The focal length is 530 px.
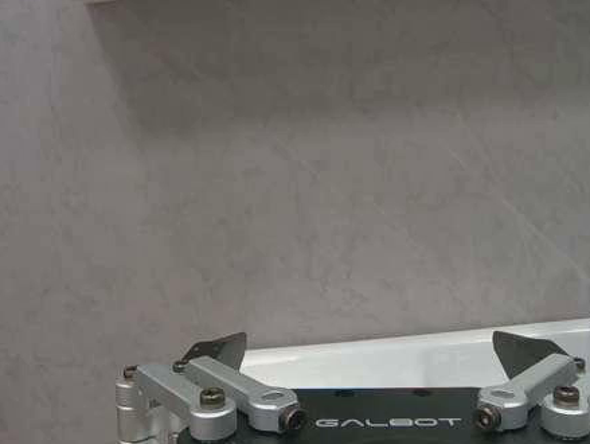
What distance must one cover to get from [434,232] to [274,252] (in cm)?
16.8

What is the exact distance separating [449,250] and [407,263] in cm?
4.6

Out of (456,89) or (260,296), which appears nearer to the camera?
(456,89)

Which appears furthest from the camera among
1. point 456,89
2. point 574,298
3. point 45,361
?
point 45,361

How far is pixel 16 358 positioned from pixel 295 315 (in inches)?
12.37

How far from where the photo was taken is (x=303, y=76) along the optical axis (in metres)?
0.508

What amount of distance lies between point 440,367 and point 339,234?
7.03 inches

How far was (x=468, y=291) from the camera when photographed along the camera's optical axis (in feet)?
1.828

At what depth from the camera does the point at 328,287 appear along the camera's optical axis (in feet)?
1.857

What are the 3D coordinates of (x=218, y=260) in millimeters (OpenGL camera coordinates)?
(-79, -40, -565)

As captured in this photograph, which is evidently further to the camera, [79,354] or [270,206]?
[79,354]

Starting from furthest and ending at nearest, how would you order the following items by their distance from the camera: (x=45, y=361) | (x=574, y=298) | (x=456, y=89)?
(x=45, y=361), (x=574, y=298), (x=456, y=89)

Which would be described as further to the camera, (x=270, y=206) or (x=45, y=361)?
(x=45, y=361)

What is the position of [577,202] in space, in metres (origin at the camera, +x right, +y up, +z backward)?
(0.293, 0.020, -0.523)

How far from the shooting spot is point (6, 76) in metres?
0.529

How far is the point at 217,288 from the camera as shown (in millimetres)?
574

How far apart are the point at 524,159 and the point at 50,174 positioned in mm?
478

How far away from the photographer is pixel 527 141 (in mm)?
510

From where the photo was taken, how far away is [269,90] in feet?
1.685

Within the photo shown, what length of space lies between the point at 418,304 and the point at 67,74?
422 millimetres

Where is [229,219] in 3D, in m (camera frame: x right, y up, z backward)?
(-0.067, 0.002, -0.552)

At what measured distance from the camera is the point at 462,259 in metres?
0.547

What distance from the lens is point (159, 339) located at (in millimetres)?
596
